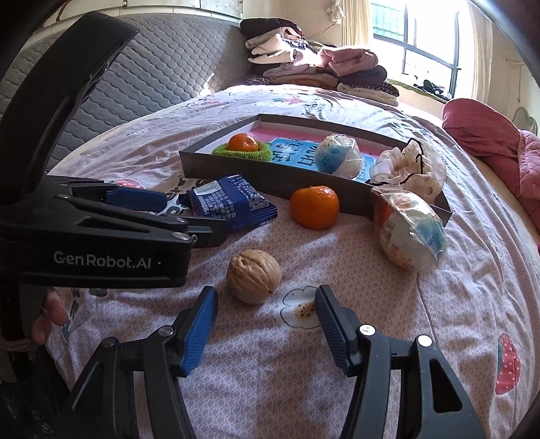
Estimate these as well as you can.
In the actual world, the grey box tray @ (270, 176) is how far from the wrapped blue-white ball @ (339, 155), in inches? 2.7 inches.
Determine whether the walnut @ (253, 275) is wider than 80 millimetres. No.
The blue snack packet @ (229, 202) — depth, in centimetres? 14.6 centimetres.
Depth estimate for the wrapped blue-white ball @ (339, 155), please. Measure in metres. 0.171 metres.
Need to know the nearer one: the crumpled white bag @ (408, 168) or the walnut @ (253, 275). The walnut.
